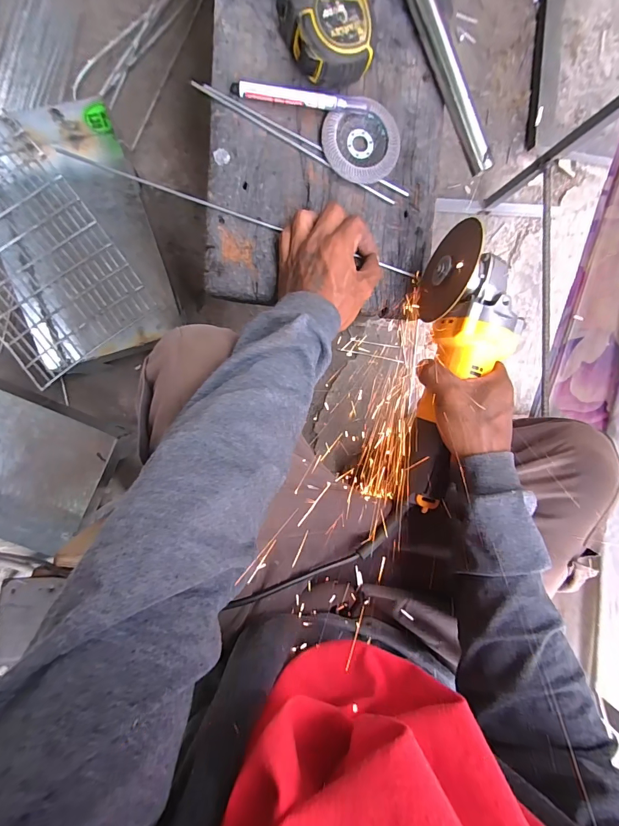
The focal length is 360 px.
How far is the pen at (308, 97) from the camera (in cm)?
35.6
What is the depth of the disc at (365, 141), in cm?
37.5
